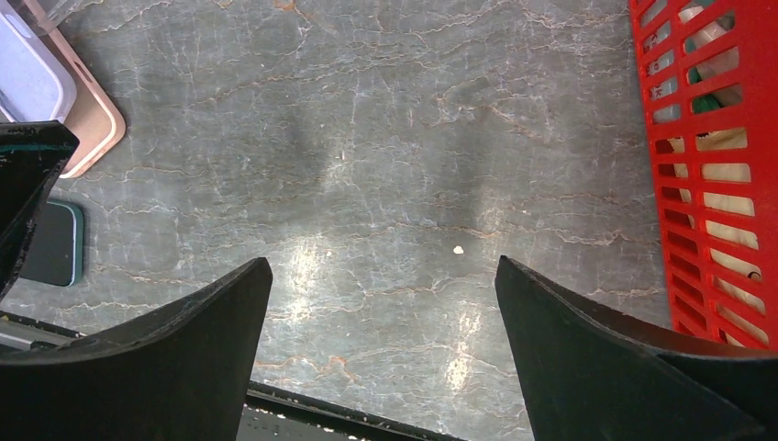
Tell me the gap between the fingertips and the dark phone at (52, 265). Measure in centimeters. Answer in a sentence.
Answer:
The gap between the jaw tips and the dark phone at (52, 265) is about 33.3 cm.
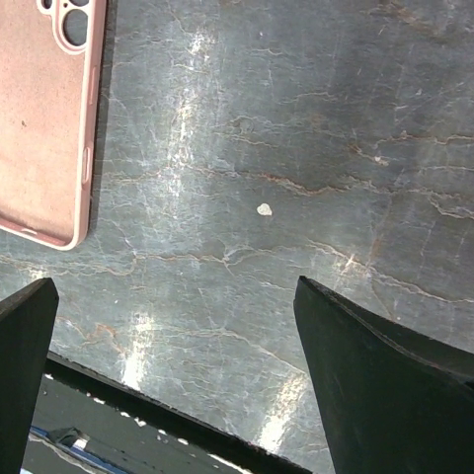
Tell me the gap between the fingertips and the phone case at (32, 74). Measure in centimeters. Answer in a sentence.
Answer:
The gap between the jaw tips and the phone case at (32, 74) is about 14.8 cm.
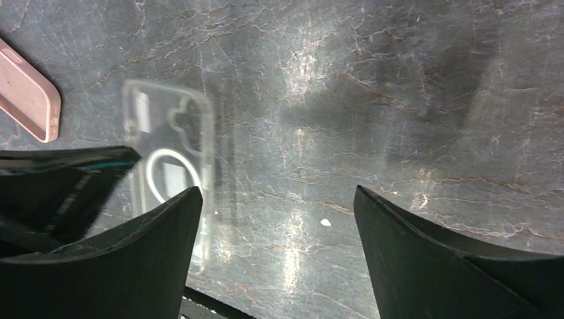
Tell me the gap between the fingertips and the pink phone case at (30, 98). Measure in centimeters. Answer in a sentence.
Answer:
The gap between the jaw tips and the pink phone case at (30, 98) is about 29.6 cm.
